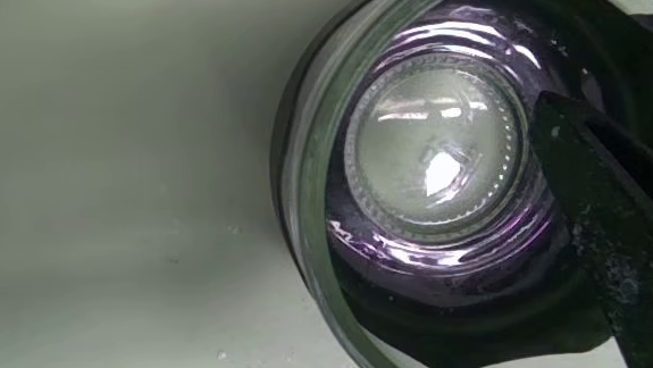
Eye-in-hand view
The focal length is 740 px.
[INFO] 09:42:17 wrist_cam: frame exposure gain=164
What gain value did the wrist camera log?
164
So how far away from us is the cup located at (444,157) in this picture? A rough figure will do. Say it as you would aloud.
Seventeen centimetres
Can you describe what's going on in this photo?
The camera looks down into a round glass container with a shiny, purple-tinted inside and a ring of small ridges around its base. A dark, scuffed gripper finger reaches in from the right. The container sits on a plain, pale grey-green surface with a few small specks on it.
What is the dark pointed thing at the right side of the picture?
Probably a gripper finger
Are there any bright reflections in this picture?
Yes, bright glare spots
